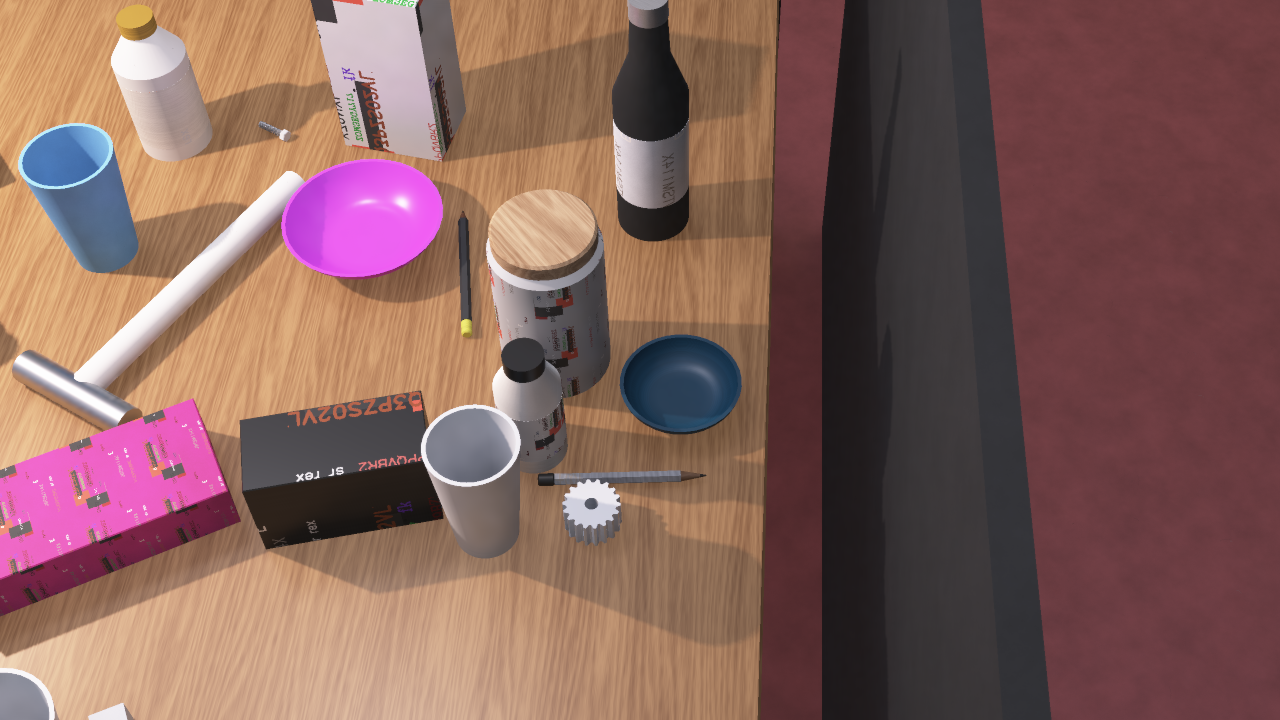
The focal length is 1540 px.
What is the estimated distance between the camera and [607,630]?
41.75 inches

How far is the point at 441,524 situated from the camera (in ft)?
3.662

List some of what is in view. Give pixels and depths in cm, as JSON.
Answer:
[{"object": "bowl", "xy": [362, 218], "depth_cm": 130.0}, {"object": "bottle", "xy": [532, 404], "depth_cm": 107.8}]

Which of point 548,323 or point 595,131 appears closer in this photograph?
point 548,323

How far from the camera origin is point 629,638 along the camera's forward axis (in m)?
1.056

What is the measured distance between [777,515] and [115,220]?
99.3 cm

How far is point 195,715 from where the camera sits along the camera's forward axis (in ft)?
3.376

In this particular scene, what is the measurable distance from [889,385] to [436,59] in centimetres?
46.3

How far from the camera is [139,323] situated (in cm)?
120.7

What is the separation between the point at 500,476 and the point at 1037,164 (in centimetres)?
154.5

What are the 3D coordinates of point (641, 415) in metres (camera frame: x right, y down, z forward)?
(0.001, 0.042, 1.157)

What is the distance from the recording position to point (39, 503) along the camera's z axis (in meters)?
1.086

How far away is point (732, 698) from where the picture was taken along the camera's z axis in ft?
3.370

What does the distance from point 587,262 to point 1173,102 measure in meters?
1.629

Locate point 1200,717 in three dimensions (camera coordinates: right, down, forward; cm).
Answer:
(65.0, 41.5, 178.4)

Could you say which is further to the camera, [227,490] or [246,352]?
[246,352]

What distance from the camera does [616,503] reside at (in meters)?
1.096
